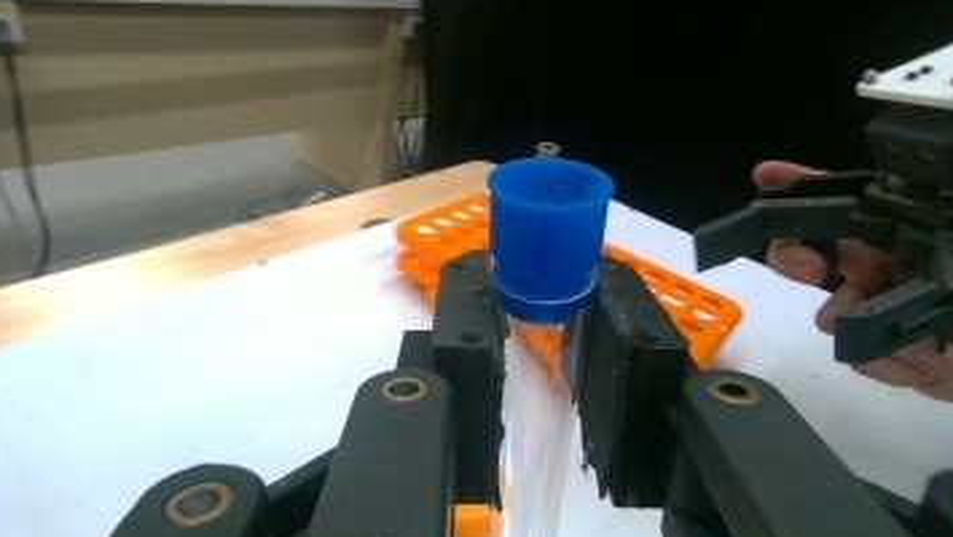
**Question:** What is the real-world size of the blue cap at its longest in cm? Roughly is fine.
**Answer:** 3 centimetres

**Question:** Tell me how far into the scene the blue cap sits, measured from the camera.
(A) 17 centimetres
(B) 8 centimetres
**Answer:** B

